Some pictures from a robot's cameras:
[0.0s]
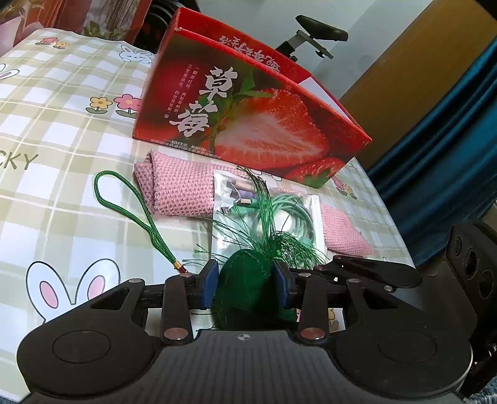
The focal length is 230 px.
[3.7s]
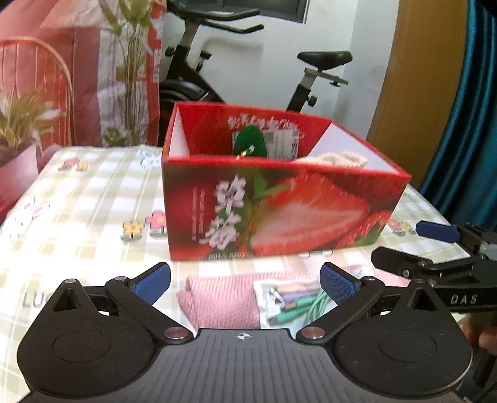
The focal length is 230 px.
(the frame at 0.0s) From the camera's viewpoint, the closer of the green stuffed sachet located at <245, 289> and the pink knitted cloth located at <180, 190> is the green stuffed sachet.
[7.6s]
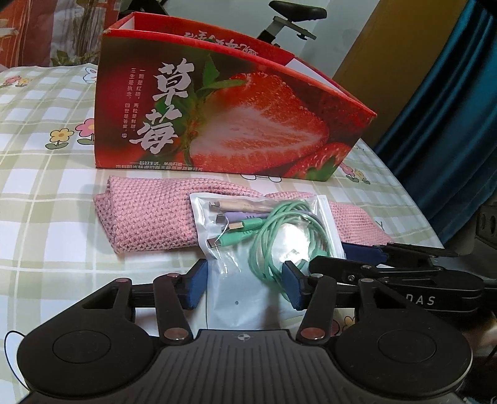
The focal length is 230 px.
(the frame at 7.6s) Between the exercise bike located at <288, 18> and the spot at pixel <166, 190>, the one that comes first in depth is the spot at pixel <166, 190>.
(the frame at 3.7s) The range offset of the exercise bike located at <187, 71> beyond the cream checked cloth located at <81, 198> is 592 mm.
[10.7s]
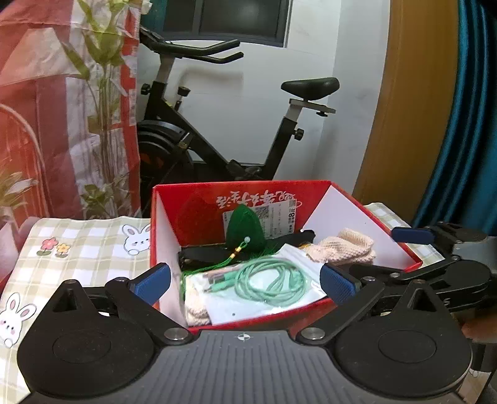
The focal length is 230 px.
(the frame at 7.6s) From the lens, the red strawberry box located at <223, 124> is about 197 mm away.
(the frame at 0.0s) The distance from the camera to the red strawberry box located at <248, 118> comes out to 237 mm.
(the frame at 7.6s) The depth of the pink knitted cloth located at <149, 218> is 148 mm.
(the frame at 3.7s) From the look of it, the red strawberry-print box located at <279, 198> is 226 mm from the camera.
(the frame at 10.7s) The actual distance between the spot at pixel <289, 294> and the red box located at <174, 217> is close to 204 mm.
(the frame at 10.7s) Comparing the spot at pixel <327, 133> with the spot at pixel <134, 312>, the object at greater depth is the spot at pixel <327, 133>.
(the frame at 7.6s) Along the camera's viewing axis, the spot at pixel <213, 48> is 138 mm out.
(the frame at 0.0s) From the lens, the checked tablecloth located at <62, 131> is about 174 mm away.
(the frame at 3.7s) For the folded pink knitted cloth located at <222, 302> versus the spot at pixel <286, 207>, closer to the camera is the folded pink knitted cloth located at <222, 302>.
